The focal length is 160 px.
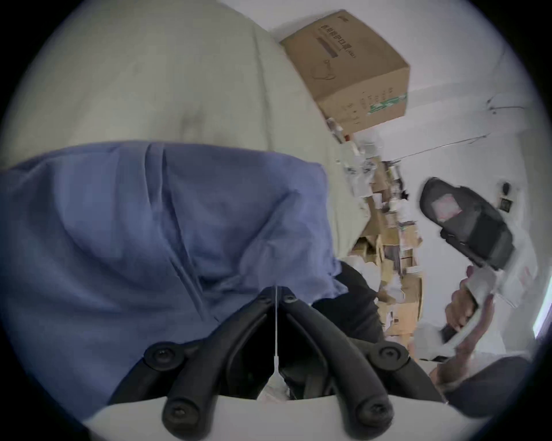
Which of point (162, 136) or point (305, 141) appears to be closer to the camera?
point (162, 136)

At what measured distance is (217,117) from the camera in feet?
0.462

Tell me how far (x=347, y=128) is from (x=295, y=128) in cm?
81.8

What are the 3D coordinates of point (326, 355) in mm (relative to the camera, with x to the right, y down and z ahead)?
(19, 51, 46)

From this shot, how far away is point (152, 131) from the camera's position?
8.7cm

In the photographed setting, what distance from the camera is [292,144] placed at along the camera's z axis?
275 millimetres

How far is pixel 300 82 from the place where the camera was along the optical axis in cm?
50.5

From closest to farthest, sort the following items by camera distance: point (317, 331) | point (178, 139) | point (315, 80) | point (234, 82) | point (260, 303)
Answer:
point (317, 331) → point (260, 303) → point (178, 139) → point (234, 82) → point (315, 80)

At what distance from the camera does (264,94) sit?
0.232m

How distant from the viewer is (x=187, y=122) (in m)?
0.112

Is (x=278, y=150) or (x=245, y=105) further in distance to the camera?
(x=278, y=150)

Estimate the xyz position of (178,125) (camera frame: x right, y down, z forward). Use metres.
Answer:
(-0.082, -0.081, 0.105)

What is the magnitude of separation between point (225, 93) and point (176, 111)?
0.276 feet

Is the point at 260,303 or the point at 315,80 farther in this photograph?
the point at 315,80

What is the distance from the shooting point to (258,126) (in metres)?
0.197

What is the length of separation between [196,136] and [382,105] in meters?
0.997

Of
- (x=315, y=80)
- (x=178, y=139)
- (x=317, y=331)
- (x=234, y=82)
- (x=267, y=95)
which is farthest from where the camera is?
(x=315, y=80)

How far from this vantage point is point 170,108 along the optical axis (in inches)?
3.85

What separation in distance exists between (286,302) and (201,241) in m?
0.080

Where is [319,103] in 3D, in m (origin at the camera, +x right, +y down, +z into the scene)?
(0.203, -0.552, 0.617)

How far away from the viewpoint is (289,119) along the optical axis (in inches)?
11.56

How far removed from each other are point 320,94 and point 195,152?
0.738 m

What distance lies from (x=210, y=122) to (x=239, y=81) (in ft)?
0.403
